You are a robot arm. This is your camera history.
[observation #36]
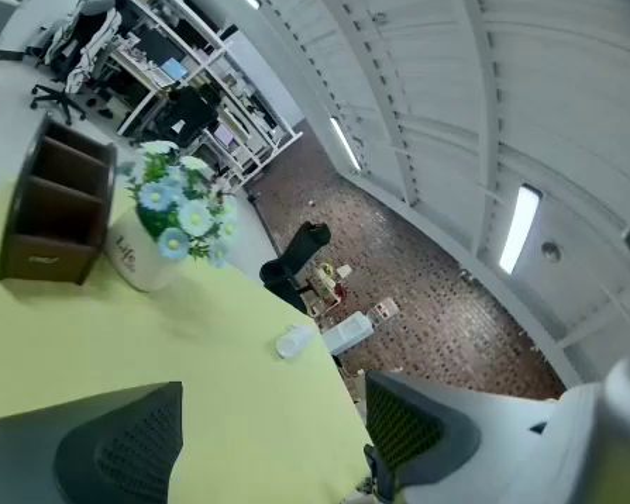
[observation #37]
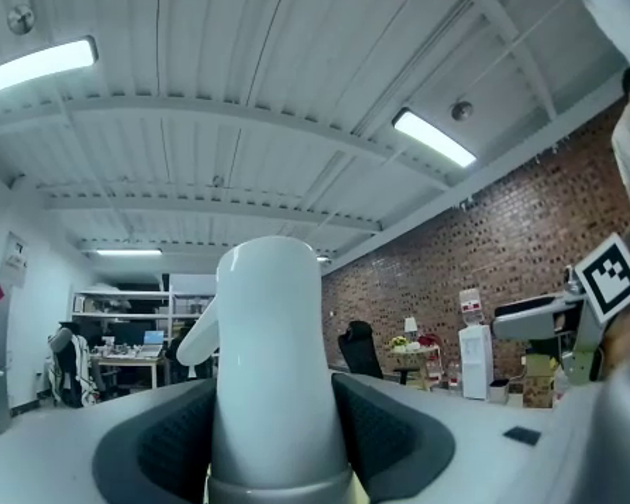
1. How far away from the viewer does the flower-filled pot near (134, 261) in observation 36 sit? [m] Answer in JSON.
{"result_m": 0.24}
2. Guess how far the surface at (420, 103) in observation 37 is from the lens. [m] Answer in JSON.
{"result_m": 1.80}
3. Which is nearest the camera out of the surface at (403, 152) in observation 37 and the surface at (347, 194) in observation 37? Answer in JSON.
{"result": "surface at (403, 152) in observation 37"}
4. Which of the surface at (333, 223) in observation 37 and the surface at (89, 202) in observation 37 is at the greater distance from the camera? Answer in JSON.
{"result": "surface at (333, 223) in observation 37"}
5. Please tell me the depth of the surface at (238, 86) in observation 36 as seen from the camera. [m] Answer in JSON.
{"result_m": 2.81}
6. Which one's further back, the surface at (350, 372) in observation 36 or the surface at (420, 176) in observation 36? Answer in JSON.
{"result": "surface at (420, 176) in observation 36"}
